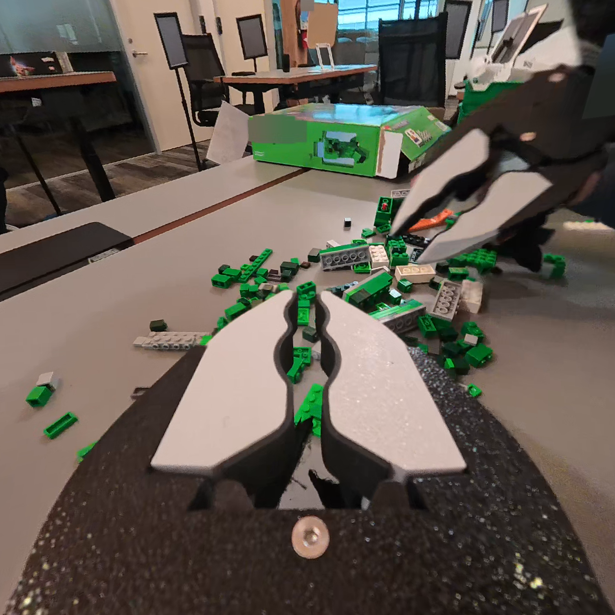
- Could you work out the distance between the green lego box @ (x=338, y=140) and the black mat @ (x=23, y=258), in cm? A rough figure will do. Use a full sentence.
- Going straight from the green lego box @ (x=338, y=140) to the black mat @ (x=23, y=258) covers 47 cm.
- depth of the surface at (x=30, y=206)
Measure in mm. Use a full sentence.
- The surface at (x=30, y=206) appears at a camera distance of 2563 mm.
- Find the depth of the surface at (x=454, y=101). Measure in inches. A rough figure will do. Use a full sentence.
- Looking through the camera, the surface at (x=454, y=101) is about 152 in away.
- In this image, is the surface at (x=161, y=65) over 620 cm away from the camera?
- Nope
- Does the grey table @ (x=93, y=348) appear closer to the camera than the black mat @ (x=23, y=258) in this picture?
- Yep
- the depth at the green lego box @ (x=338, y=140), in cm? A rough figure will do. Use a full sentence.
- Along the camera's viewing axis, the green lego box @ (x=338, y=140) is 53 cm out.
